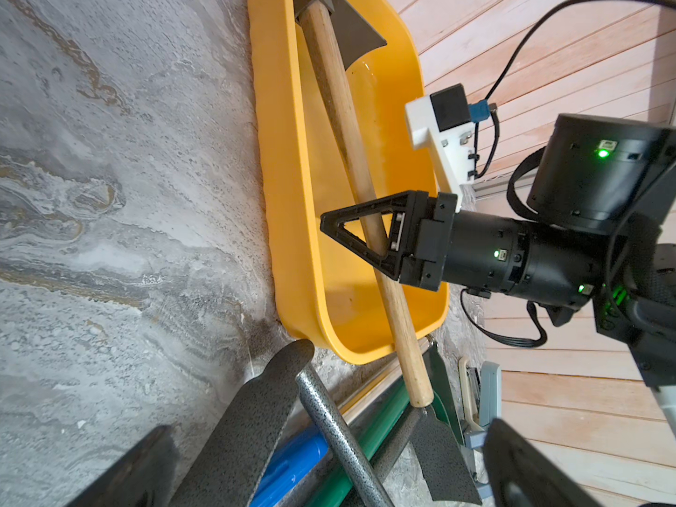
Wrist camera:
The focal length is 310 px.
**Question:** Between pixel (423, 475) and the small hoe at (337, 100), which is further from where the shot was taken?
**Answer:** pixel (423, 475)

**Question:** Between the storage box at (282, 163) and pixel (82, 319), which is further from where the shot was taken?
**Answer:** storage box at (282, 163)

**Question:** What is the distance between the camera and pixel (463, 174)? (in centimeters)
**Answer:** 25.6

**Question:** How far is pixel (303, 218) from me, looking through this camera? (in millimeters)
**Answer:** 224

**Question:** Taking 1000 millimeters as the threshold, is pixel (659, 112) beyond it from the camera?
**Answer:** No

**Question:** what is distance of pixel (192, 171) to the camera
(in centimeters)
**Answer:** 23.0

